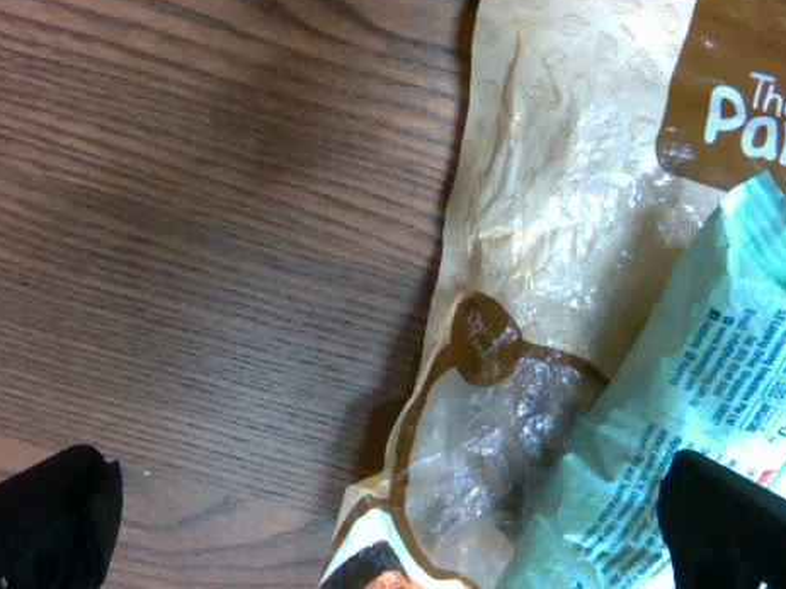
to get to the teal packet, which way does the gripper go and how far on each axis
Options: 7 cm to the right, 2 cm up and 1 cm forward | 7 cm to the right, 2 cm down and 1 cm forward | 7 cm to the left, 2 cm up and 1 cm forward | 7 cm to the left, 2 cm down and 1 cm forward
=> 7 cm to the right, 2 cm up and 1 cm forward
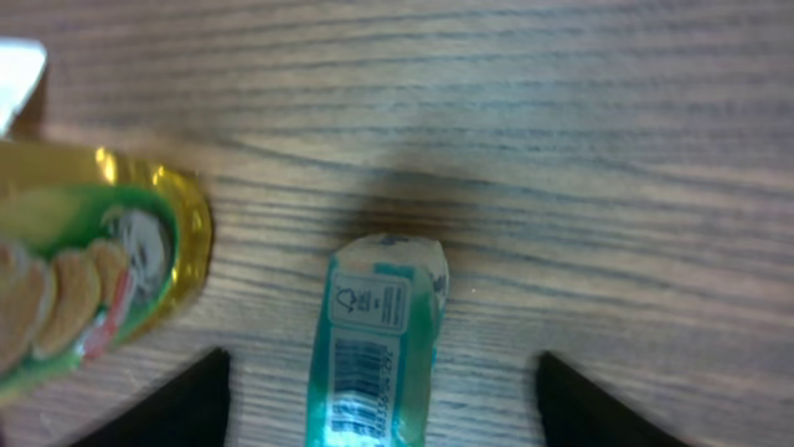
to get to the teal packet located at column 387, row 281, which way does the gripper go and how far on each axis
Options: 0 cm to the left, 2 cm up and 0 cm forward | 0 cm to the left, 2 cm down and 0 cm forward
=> 0 cm to the left, 2 cm up and 0 cm forward
